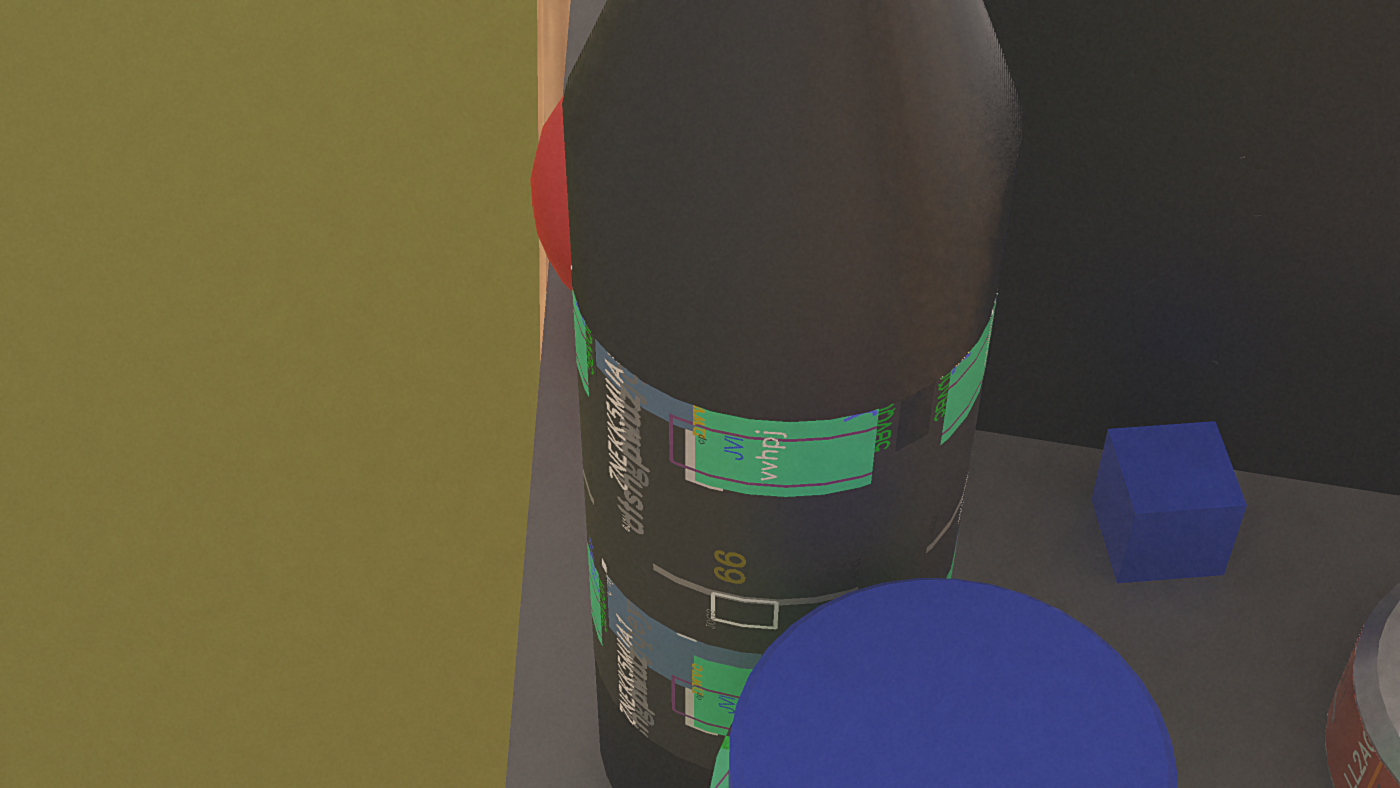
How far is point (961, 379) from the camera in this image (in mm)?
339

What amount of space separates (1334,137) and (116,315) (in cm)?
137.2

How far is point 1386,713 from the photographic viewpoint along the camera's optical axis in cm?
42.3

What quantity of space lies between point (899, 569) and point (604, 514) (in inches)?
2.23

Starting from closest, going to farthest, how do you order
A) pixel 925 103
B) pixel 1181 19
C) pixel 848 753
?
pixel 925 103 → pixel 848 753 → pixel 1181 19

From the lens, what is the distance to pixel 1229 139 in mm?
439

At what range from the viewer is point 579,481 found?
1.679 ft

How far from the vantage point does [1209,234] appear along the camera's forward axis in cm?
46.0

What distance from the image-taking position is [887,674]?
1.113 ft

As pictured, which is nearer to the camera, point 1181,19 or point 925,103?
point 925,103

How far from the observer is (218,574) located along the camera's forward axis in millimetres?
1466

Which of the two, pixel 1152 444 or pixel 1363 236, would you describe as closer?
pixel 1363 236

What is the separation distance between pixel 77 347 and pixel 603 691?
1303 millimetres

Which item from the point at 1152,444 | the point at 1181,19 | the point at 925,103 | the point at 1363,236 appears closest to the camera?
the point at 925,103

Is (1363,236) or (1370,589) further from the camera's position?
(1370,589)

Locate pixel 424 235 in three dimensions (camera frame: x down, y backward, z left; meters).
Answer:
(-0.139, -1.721, 0.242)

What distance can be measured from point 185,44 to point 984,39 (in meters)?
1.713

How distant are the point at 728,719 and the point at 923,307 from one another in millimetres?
115

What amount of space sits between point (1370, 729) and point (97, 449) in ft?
4.220

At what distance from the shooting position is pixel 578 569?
0.492 m

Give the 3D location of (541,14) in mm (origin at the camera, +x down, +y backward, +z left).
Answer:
(-126, -650, 53)

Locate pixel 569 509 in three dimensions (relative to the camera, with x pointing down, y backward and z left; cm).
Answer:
(3.0, -50.5, 3.4)

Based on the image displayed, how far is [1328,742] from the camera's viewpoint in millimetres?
450
